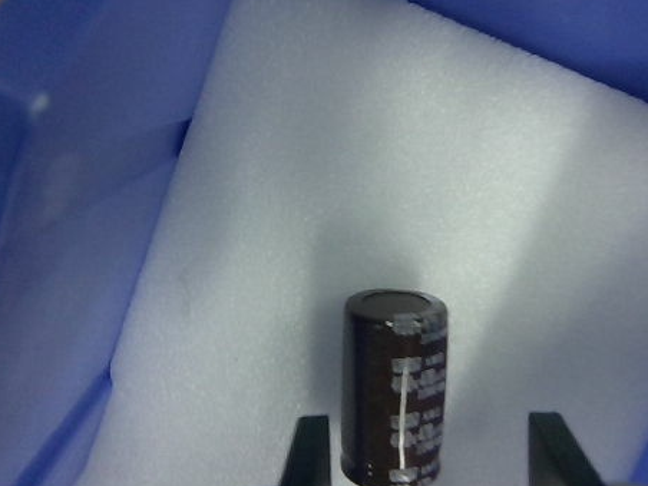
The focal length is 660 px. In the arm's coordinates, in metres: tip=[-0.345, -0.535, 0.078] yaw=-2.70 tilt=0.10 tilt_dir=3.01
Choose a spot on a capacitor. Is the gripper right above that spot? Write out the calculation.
Capacitor: pixel (396, 329)
Going straight down, the gripper lands at: (415, 407)
Offset right in the image ≈ -0.005 m
Offset up in the image ≈ 0.023 m
Image right, in the arm's axes = (cos(yaw), sin(yaw)) = (cos(-2.70), sin(-2.70)) = (-0.904, -0.427)
Image up, in the arm's axes = (-sin(yaw), cos(yaw)) = (0.427, -0.904)
Move = offset right * image right + offset up * image up = -0.005 * (-0.904, -0.427) + 0.023 * (0.427, -0.904) = (0.014, -0.019) m
Target = tip + move = (-0.345, -0.535) + (0.014, -0.019) = (-0.331, -0.554) m
Length of the move = sqrt(0.014^2 + (-0.019)^2) = 0.024 m
Lined up (within 0.02 m)? 0.024 >= 0.02, so no
